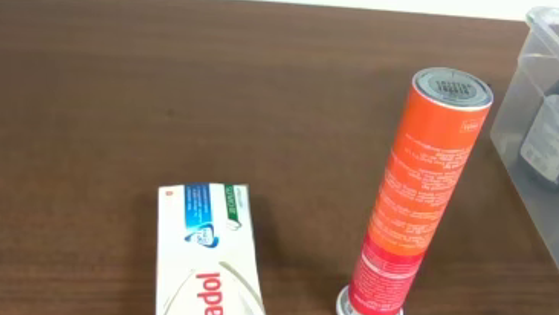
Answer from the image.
What depth does the camera see the white Panadol box seen at column 214, row 298 at?
~222 mm.

Is it the surface at column 347, row 240 or the orange tube seen at column 416, row 196 that's closer to the camera?
The orange tube seen at column 416, row 196.

how far away is the surface at column 347, row 240 from the orange tube seen at column 416, row 196
~117 mm.

Which is the more distant of the surface at column 38, row 6 and the surface at column 190, row 269?
The surface at column 38, row 6.

